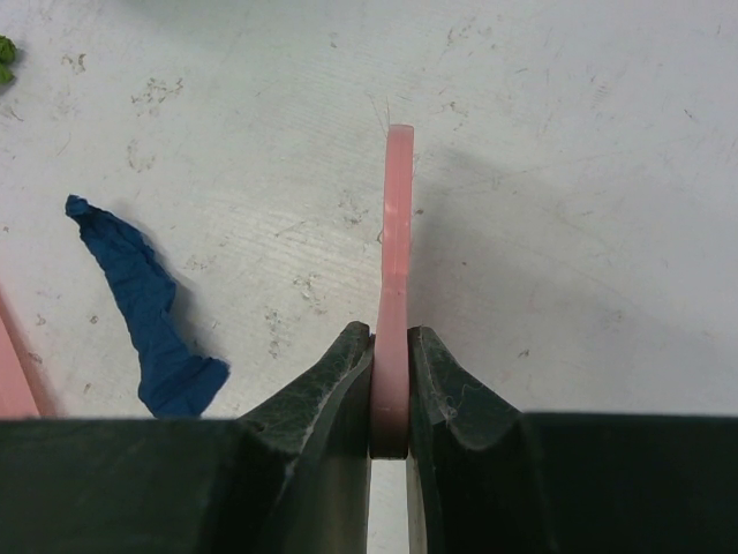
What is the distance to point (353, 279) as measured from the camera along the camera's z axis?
310 mm

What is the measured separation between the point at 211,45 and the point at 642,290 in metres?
0.326

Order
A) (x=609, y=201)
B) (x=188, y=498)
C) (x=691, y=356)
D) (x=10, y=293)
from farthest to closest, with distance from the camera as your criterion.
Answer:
(x=10, y=293) → (x=609, y=201) → (x=691, y=356) → (x=188, y=498)

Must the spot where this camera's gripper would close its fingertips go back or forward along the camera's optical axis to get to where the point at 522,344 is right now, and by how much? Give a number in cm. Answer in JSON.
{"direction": "forward", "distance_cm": 13.8}

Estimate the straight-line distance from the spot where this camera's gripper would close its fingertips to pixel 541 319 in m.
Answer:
0.169

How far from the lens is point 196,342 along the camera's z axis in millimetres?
318

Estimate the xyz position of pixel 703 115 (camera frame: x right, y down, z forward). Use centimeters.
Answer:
(20.7, -9.9, 29.4)

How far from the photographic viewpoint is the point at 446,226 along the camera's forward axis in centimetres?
30.7

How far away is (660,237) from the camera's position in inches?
11.25

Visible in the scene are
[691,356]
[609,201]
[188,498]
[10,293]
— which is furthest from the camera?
[10,293]

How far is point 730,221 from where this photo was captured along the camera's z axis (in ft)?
0.923

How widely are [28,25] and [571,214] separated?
0.410 meters

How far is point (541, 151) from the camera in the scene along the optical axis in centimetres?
30.6

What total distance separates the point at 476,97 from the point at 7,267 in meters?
0.332

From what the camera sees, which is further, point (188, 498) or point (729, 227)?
point (729, 227)

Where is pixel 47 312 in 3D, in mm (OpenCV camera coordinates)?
(-209, 23, 337)

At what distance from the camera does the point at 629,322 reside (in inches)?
11.05

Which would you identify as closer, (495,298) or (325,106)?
(495,298)

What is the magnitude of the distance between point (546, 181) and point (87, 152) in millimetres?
308

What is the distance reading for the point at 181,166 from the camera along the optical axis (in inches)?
13.42

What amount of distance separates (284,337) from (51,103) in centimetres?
24.3

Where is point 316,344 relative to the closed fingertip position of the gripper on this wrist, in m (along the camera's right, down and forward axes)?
(-0.037, 0.023, 0.157)

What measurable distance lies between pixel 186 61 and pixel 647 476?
0.391 meters

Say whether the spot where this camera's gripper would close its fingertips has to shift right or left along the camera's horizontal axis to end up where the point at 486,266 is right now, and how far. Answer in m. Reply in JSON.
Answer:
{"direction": "right", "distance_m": 0.065}

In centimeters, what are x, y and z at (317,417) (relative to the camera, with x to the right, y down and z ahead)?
(-0.8, 2.2, 7.9)

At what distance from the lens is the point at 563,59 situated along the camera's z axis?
0.314 m

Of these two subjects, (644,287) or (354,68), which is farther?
(354,68)
